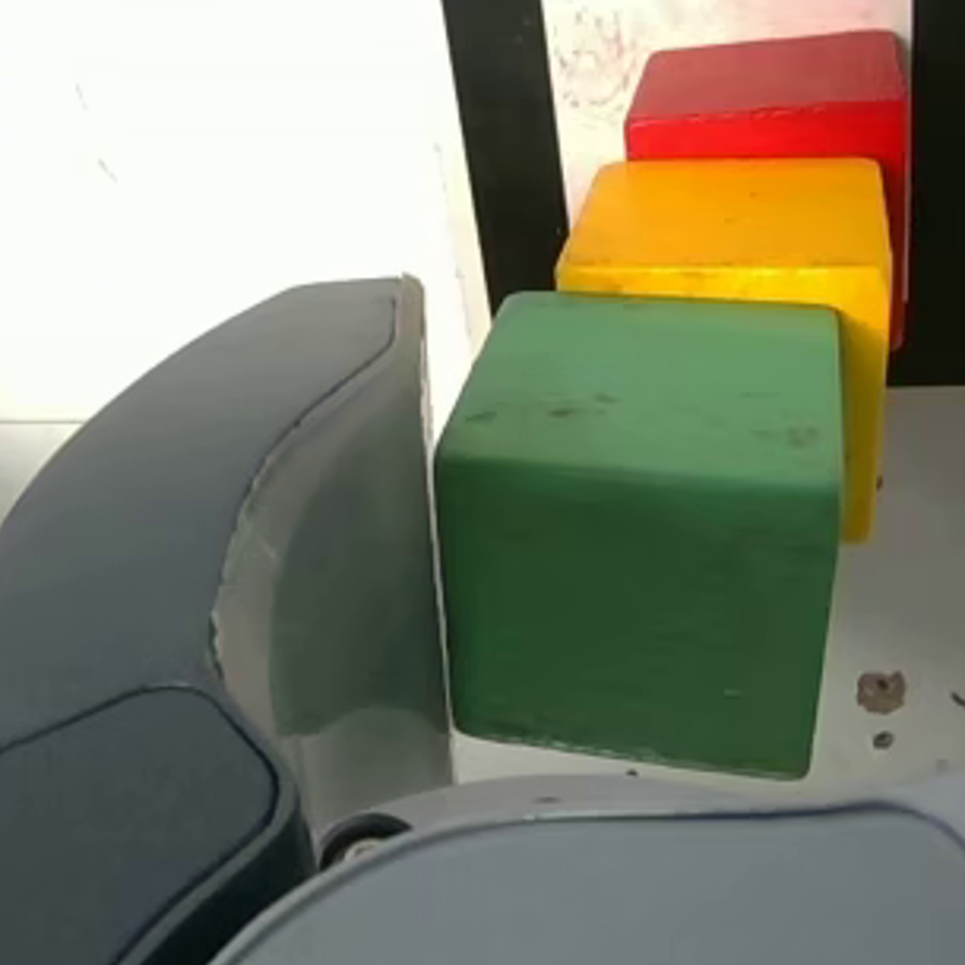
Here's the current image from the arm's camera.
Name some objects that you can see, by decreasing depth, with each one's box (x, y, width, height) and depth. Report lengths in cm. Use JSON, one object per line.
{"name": "red block", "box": [626, 32, 285, 316], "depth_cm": 17.9}
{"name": "yellow block", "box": [557, 158, 335, 383], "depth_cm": 15.9}
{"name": "green block", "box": [437, 294, 405, 484], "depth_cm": 11.8}

